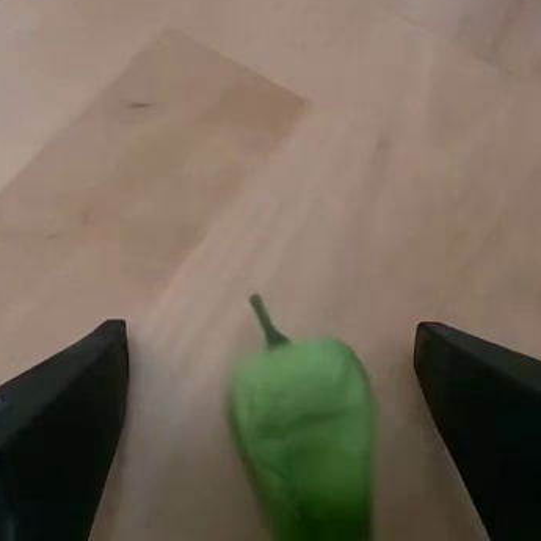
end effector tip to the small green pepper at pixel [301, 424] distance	17mm.
